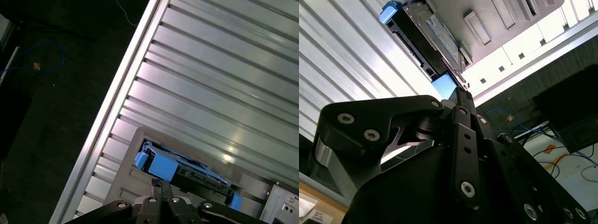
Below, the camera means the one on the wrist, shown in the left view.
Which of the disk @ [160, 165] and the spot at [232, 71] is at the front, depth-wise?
Closer: the disk @ [160, 165]
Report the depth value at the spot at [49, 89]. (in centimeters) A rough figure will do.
Its depth is about 118 cm.
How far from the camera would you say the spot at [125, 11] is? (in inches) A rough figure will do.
It's about 48 in away.
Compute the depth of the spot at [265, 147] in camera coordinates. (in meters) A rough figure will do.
Close to 0.35 m.
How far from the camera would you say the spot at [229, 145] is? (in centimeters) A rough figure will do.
It's roughly 35 cm from the lens.
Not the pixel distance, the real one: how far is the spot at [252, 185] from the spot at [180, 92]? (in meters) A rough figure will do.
The distance is about 0.23 m.
